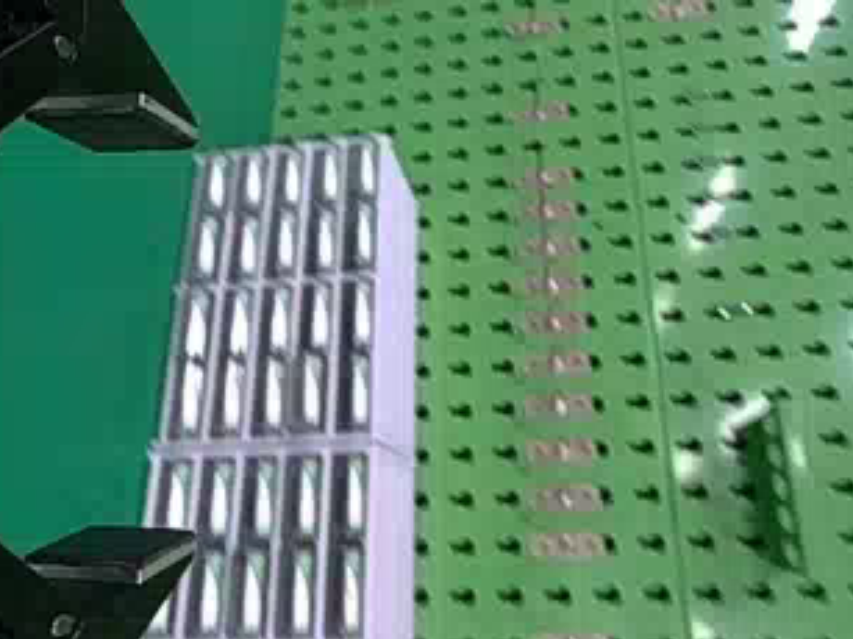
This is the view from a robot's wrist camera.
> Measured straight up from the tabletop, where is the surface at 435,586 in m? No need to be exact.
0.00 m
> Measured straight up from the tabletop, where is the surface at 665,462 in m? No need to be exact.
0.00 m
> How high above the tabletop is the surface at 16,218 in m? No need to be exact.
0.34 m
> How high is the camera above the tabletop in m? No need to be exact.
0.68 m
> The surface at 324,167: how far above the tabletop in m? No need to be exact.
0.15 m
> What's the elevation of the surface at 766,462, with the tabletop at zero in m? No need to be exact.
0.03 m
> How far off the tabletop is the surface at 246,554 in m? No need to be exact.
0.16 m
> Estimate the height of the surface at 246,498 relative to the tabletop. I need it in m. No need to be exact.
0.15 m
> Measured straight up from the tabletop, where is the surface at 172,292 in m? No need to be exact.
0.16 m
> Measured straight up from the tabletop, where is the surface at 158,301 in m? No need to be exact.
0.18 m
